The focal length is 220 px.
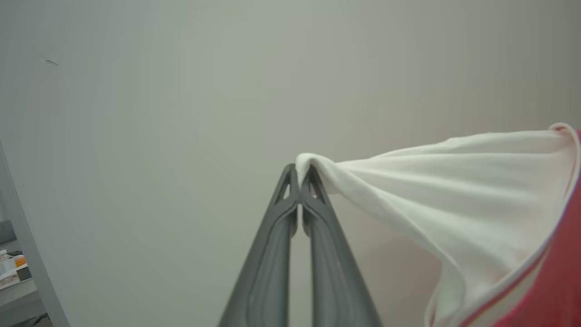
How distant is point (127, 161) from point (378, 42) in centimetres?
49.3

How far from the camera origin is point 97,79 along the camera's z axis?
0.374 metres

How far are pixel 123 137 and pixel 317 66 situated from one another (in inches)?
14.21

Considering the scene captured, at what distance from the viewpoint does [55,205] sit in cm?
39.2

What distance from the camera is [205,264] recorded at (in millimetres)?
426

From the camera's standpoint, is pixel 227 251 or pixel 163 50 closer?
pixel 163 50

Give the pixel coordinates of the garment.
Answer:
(454, 190)

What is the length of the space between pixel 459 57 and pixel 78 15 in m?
0.694

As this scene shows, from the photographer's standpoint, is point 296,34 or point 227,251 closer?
point 296,34

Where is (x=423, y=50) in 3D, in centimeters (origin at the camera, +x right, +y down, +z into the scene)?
(23.8, -19.1, 39.2)

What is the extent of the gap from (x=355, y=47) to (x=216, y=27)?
0.801 ft

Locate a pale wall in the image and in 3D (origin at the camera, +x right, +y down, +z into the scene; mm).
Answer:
(181,113), at (-190, -75, 382)

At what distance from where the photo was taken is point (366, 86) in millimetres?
392

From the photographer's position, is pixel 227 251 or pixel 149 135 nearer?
pixel 149 135

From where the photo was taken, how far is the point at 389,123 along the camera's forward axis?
0.407m

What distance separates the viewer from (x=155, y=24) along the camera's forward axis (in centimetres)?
37.7

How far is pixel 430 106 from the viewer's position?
41.1cm

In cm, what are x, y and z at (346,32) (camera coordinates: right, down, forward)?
(9.7, -21.9, 38.7)

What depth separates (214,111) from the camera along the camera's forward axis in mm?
383
